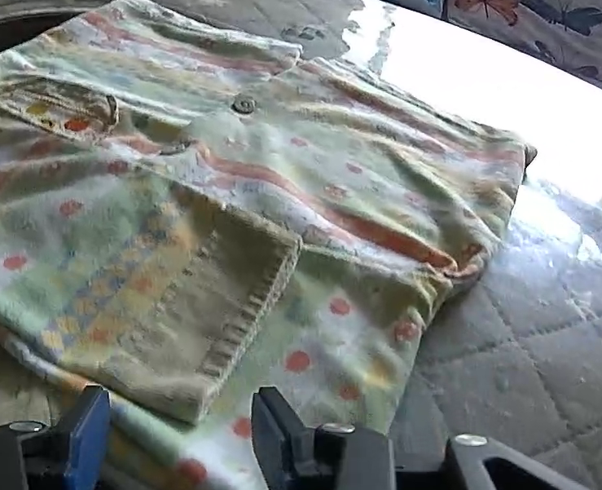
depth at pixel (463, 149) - 38 cm
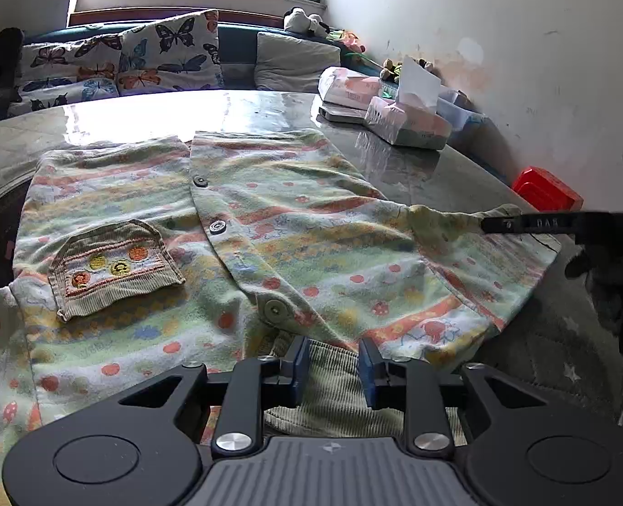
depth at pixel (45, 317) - 15 cm
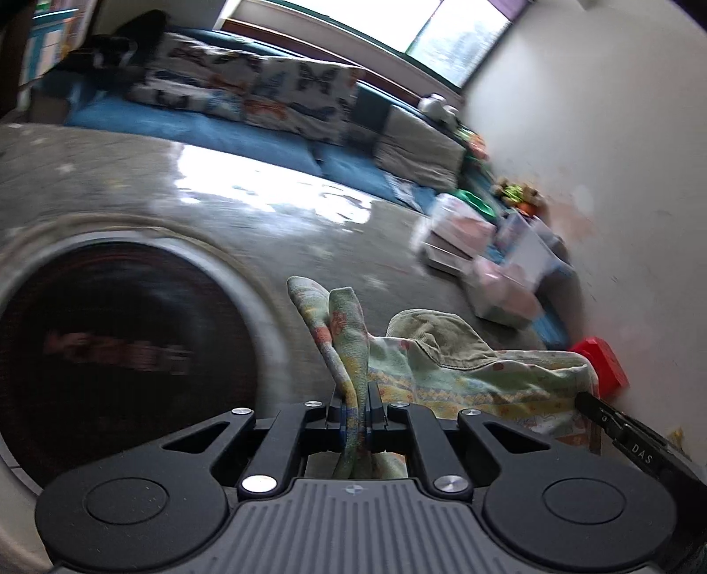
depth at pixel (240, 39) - 124 cm
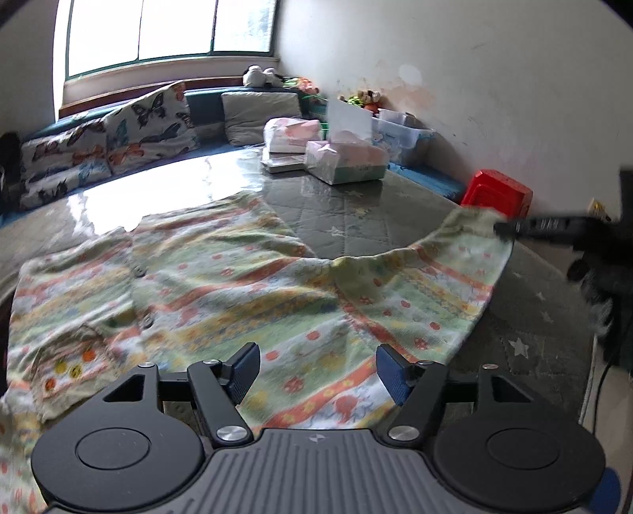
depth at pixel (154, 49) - 167 cm
